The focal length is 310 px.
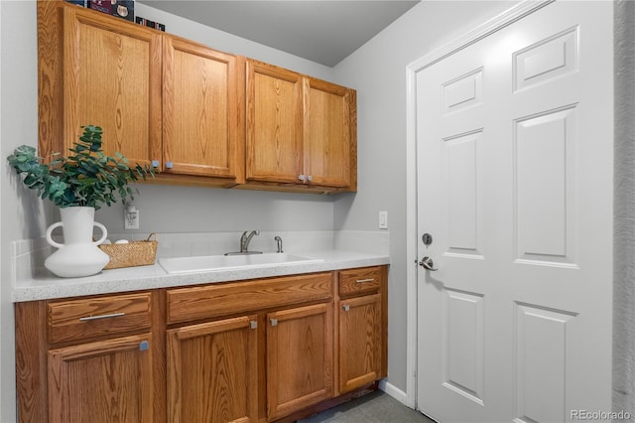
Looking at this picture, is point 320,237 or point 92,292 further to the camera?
point 320,237

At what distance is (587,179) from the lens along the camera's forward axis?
1187 millimetres

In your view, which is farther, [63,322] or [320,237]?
[320,237]

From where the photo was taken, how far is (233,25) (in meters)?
2.11

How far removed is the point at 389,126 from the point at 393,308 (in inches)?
47.0

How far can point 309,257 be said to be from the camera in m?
2.06

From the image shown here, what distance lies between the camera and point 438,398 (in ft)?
5.72

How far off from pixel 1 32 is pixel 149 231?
3.70 ft

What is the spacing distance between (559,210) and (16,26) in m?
2.19

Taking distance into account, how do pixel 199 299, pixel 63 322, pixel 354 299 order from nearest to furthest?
1. pixel 63 322
2. pixel 199 299
3. pixel 354 299

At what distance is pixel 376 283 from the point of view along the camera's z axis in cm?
203

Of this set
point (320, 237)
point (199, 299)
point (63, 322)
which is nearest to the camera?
point (63, 322)

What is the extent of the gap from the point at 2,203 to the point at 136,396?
883 millimetres

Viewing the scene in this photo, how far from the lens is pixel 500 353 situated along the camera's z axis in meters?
1.46

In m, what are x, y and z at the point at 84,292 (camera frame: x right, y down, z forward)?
(-0.90, 0.31, 1.21)

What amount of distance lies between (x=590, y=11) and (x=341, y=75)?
165 centimetres

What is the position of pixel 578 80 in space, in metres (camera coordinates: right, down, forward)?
(1.00, -0.50, 1.20)

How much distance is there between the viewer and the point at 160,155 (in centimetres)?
164

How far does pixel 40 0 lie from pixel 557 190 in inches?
93.4

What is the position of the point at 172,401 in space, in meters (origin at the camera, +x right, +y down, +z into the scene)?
(-0.63, 0.82, 1.35)

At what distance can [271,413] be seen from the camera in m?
1.59

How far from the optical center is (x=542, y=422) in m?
1.31
